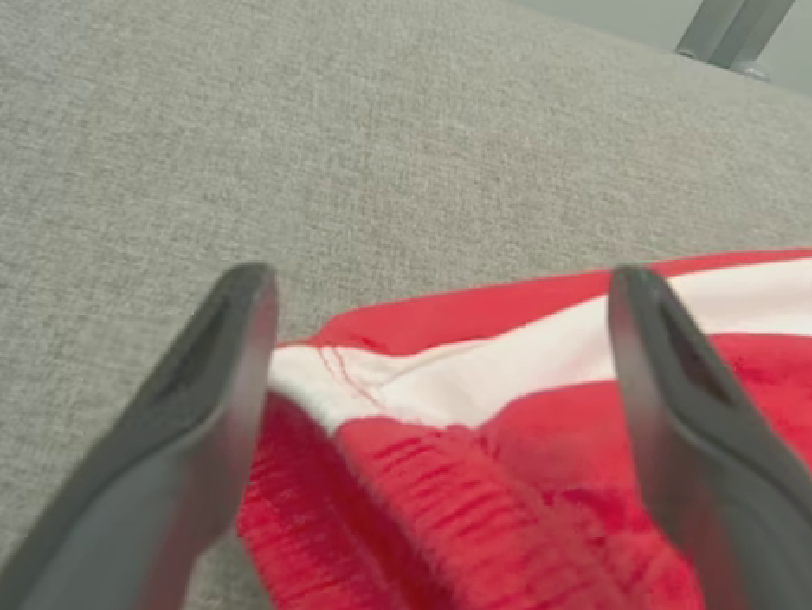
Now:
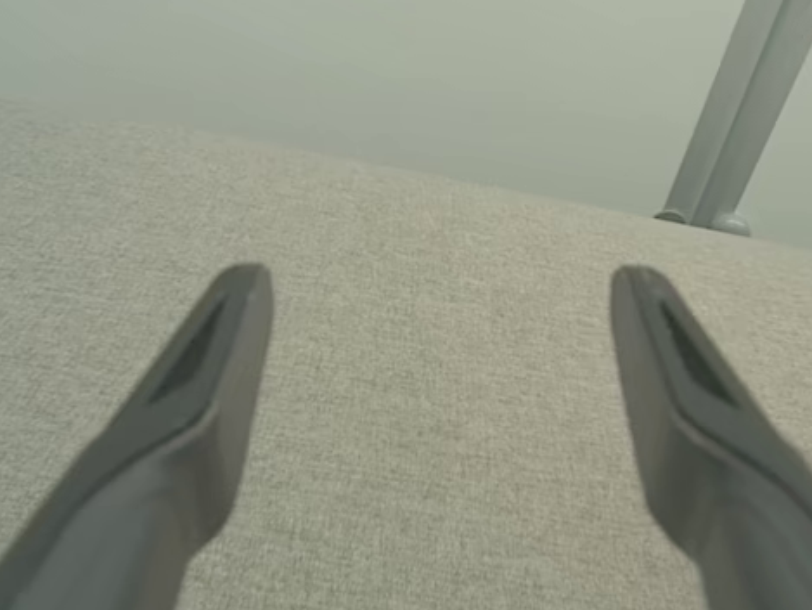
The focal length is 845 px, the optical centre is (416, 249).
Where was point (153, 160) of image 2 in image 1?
out of view
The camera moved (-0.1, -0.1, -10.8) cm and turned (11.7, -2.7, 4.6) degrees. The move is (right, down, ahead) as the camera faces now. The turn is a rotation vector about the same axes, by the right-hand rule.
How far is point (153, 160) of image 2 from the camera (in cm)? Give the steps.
In image 1: out of view, so can't triangulate
Depth by eye ≈ 39.1 cm
